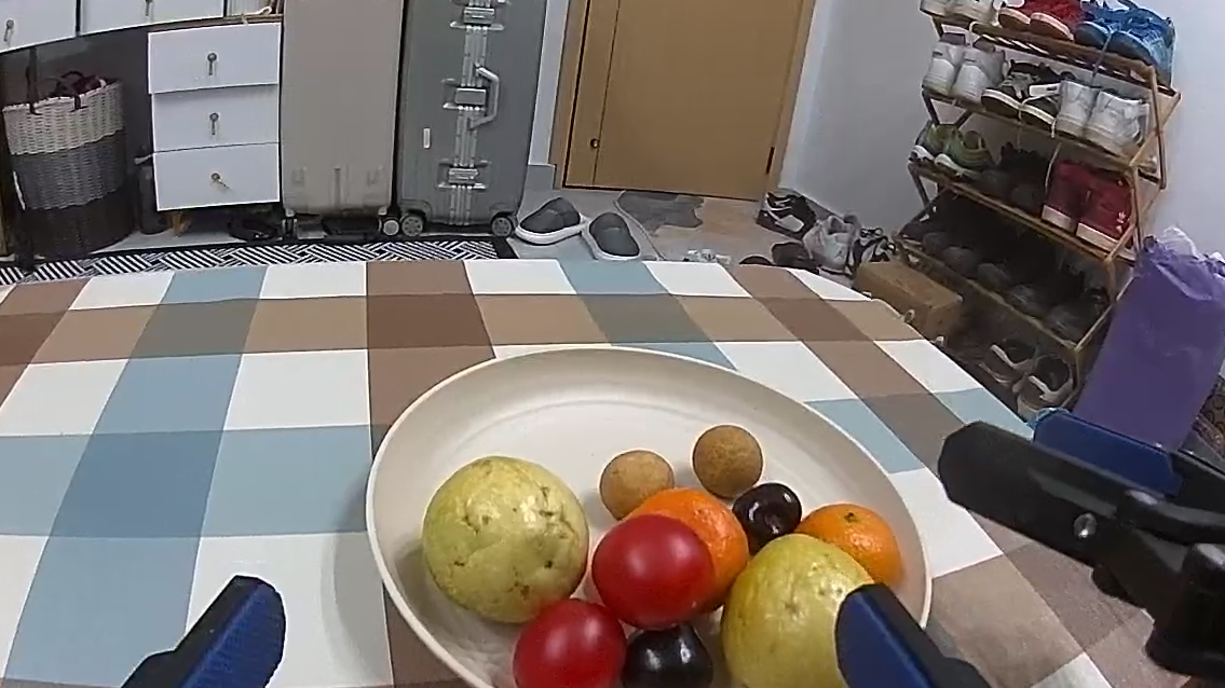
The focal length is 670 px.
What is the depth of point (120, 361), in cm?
28.9
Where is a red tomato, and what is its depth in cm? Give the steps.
Position in the image: (652, 569)
Endpoints: (613, 611), (693, 531)
Span in pixels = sqrt((693 - 613)**2 + (611 - 531)**2) = 113 px
Real span ~ 3.0 cm
Depth = focal length * real span / span in pixels = 670 * 3.0 / 113 = 17.8 cm
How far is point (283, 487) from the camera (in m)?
0.237
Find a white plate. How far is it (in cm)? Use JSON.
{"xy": [562, 409], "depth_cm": 28.8}
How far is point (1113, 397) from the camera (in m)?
1.027
